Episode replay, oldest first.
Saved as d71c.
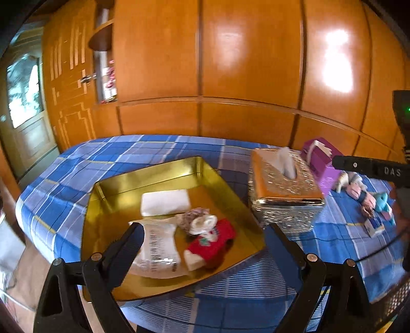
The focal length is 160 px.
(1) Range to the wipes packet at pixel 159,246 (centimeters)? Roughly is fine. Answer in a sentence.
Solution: From the look of it, the wipes packet at pixel 159,246 is 20 centimeters from the camera.
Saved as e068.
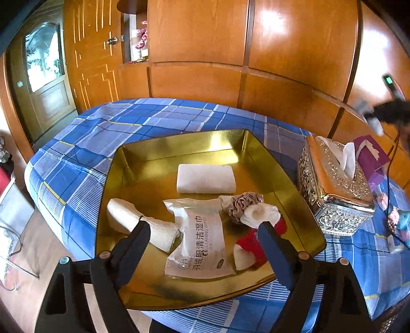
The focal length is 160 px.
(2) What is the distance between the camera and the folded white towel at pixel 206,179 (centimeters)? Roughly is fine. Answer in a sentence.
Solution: From the lens, the folded white towel at pixel 206,179 is about 26 centimeters away.
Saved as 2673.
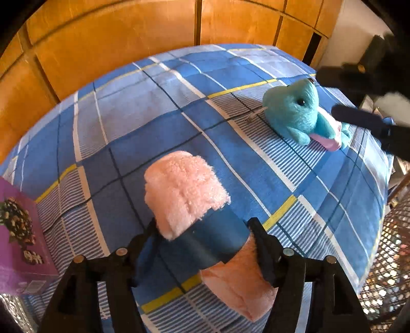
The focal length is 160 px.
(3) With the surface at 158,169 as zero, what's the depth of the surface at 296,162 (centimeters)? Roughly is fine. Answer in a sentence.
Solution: With the surface at 158,169 set to zero depth, the surface at 296,162 sits at 5 centimeters.
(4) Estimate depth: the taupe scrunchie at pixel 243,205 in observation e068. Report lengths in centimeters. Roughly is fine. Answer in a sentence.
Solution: The camera sees the taupe scrunchie at pixel 243,205 in observation e068 at a depth of 20 centimeters.
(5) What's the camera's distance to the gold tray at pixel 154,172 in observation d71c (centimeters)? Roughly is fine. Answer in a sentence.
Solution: The gold tray at pixel 154,172 in observation d71c lies at roughly 37 centimeters from the camera.
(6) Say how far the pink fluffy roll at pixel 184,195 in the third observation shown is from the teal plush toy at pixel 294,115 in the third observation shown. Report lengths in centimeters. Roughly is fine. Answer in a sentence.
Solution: The real-world distance between the pink fluffy roll at pixel 184,195 in the third observation shown and the teal plush toy at pixel 294,115 in the third observation shown is approximately 13 centimeters.
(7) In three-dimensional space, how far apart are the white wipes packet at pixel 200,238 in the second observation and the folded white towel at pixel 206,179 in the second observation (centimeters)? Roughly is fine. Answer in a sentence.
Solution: The distance from the white wipes packet at pixel 200,238 in the second observation to the folded white towel at pixel 206,179 in the second observation is 12 centimeters.
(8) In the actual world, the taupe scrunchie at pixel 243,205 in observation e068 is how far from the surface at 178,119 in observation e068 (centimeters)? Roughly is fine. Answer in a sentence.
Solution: The straight-line distance between the taupe scrunchie at pixel 243,205 in observation e068 and the surface at 178,119 in observation e068 is 34 centimeters.
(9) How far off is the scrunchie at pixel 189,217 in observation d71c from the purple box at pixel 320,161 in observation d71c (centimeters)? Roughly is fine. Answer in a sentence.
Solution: The distance separating the purple box at pixel 320,161 in observation d71c and the scrunchie at pixel 189,217 in observation d71c is roughly 28 centimeters.
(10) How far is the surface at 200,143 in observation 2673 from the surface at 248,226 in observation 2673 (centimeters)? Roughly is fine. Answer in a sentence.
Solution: The segment joining the surface at 200,143 in observation 2673 and the surface at 248,226 in observation 2673 has a length of 9 centimeters.
